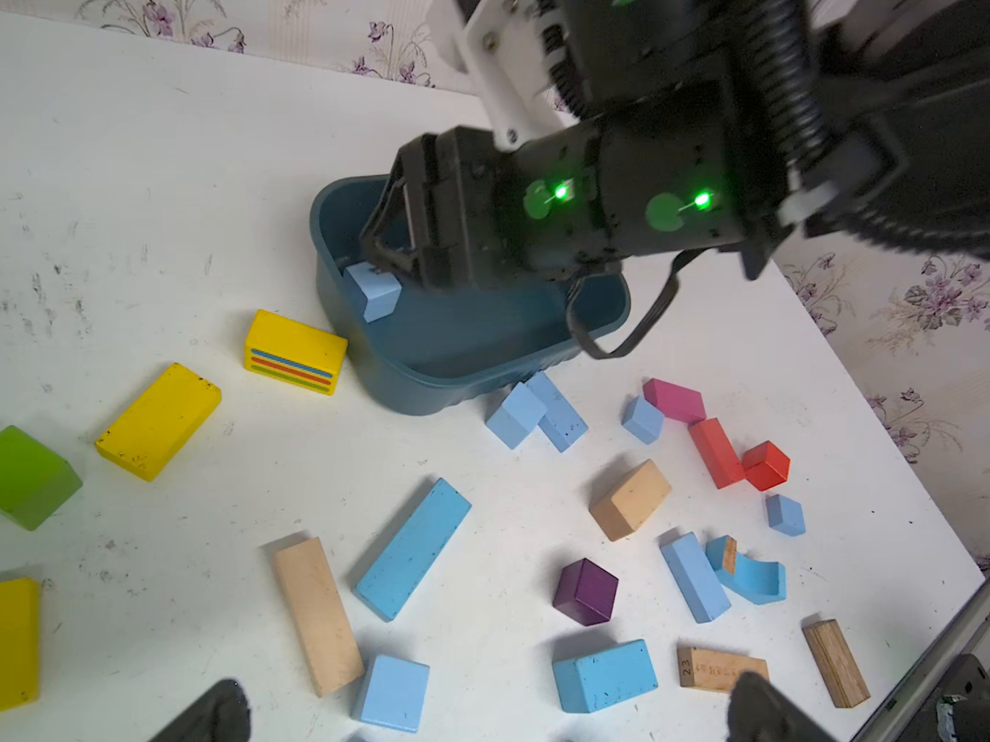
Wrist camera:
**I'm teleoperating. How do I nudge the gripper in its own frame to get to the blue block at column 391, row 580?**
5.9 cm to the left, then 11.8 cm down, then 15.4 cm forward.

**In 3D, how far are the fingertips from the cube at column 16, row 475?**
Roughly 25.3 cm.

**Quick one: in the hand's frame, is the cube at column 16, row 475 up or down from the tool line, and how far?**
3.2 cm down.

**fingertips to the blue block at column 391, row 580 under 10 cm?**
nope

